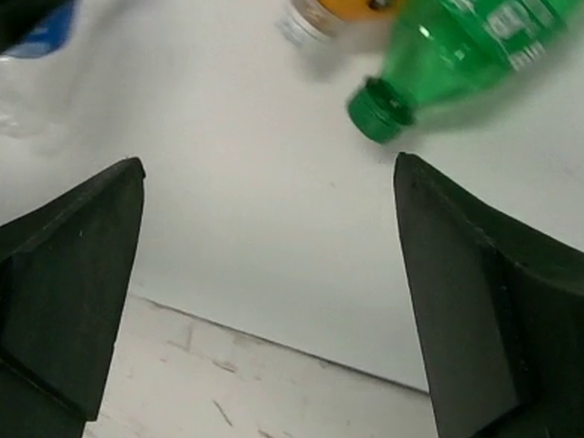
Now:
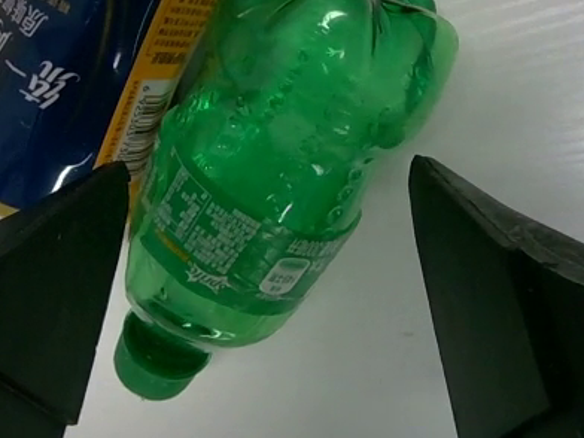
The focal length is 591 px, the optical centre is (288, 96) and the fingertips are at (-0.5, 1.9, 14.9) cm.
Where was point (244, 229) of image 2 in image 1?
out of view
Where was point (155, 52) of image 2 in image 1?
out of view
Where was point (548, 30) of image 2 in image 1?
out of view
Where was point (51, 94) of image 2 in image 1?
out of view
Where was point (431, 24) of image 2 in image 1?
out of view
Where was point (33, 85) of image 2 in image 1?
out of view
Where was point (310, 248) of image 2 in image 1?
[535, 4]
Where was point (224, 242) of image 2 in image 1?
out of view
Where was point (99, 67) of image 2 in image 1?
out of view
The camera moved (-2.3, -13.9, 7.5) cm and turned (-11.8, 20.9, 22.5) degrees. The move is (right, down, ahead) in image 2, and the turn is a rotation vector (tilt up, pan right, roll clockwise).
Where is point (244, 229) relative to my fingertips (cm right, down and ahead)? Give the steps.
Match in image 1: out of view, so can't triangulate
Depth ≈ 14.7 cm
Right of the camera = (x - centre x) × depth / focal length = (244 - 288) × 14.7 / 591 = -1.1 cm
Down from the camera = (y - centre y) × depth / focal length = (229 - 96) × 14.7 / 591 = 3.3 cm
From the fingertips = (right, down, depth) - fingertips = (-1.1, 3.3, 14.7) - (-0.5, 1.9, 14.9) = (-0.6, 1.4, -0.2) cm
Between the fingers? yes
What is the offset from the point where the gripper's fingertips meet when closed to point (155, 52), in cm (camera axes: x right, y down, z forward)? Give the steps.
Match in image 1: out of view, so can't triangulate
Depth ≈ 15.4 cm
Right of the camera = (x - centre x) × depth / focal length = (155 - 288) × 15.4 / 591 = -3.5 cm
Down from the camera = (y - centre y) × depth / focal length = (52 - 96) × 15.4 / 591 = -1.1 cm
From the fingertips = (right, down, depth) - fingertips = (-3.5, -1.1, 15.4) - (-0.5, 1.9, 14.9) = (-3.0, -3.0, 0.5) cm
Between the fingers? no
